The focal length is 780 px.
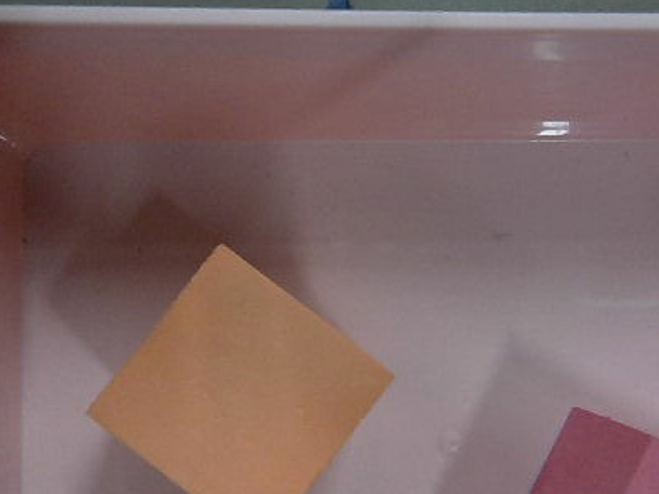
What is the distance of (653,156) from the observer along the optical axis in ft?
0.963

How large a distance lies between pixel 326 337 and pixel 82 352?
10.3 cm

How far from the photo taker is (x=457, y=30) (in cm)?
18.9

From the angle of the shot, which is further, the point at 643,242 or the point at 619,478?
the point at 643,242

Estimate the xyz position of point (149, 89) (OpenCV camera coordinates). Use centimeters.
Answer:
(-5.3, -4.6, 22.8)

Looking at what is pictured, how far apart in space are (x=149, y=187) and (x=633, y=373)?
19.1 cm

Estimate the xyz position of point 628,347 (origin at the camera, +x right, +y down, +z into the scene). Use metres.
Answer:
(0.111, 0.038, 0.287)

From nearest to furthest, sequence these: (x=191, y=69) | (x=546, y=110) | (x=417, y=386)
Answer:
(x=191, y=69)
(x=546, y=110)
(x=417, y=386)

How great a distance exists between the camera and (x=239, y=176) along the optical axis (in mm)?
284

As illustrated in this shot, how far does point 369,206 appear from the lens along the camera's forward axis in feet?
0.936

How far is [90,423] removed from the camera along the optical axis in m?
0.274

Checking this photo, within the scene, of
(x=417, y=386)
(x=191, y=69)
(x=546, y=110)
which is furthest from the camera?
(x=417, y=386)

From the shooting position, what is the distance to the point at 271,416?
0.218 meters

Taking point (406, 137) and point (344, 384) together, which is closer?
point (344, 384)

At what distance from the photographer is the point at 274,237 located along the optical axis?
282 millimetres

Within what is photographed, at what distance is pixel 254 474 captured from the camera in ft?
0.709

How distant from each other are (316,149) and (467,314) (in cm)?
8.3

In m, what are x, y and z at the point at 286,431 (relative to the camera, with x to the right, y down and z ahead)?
(-0.012, 0.052, 0.218)

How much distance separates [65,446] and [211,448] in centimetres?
8.3

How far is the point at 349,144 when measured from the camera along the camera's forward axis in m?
0.287

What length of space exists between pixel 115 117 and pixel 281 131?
0.183ft

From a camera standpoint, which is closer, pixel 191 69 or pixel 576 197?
pixel 191 69

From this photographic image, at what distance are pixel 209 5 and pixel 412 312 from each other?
136 millimetres
